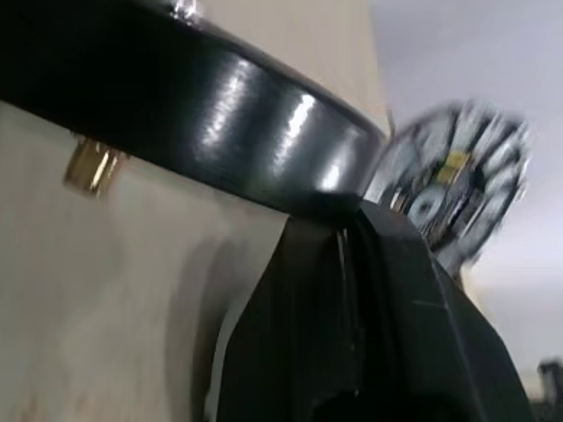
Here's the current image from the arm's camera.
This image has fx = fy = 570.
| the spoked rotor @ (113, 97) depth estimate (cm) | 6.0 |
| the point at (138, 298) range from camera (cm) | 17.1 |
| closer: the point at (134, 136) or the point at (3, 274) | point at (134, 136) |
| depth at the point at (35, 370) (cm) | 12.8 |
